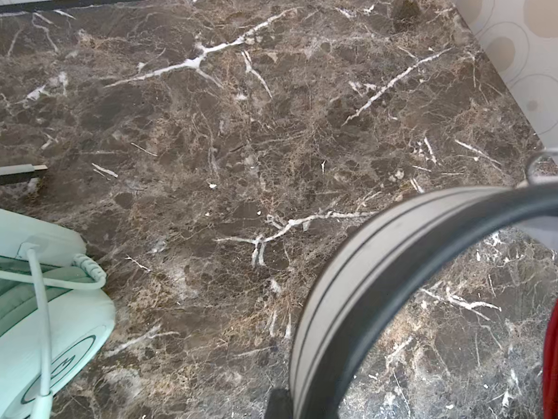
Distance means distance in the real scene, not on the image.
As the crow flies, the spot at pixel (214, 200) to the spot at pixel (549, 45) is 61.4 cm.
Of the pair the spot at pixel (214, 200) and the spot at pixel (517, 36), the one farther out is the spot at pixel (517, 36).
The straight-line distance between the spot at pixel (142, 287) and the spot at pixel (517, 36) is 71.3 cm.
The photo places the spot at pixel (83, 0) at a depth of 39.7 cm.
Measured from the camera, the spot at pixel (401, 178) sits behind the spot at pixel (232, 273) by 9.1 cm.
